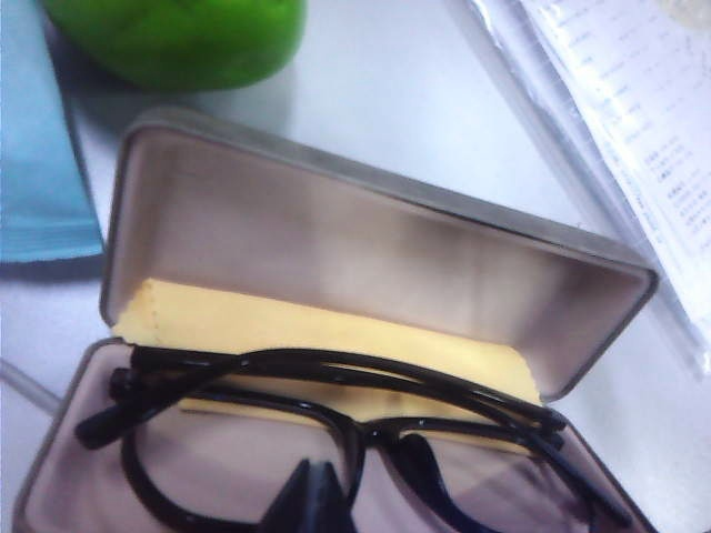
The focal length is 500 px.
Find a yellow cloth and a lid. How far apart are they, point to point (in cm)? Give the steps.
Yellow cloth: pixel (171, 315), depth ≈ 14.0 cm
Lid: pixel (226, 205), depth ≈ 13.1 cm
Gap in the image plane ≈ 3.4 cm
Depth gap = 14.0 - 13.1 = 0.9 cm
Straight-line distance = √(gap in the image plane² + depth gap²) = √(3.4² + 0.9²) = 3.5 cm
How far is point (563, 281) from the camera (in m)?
0.161
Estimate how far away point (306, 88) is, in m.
0.189
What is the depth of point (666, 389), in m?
0.220
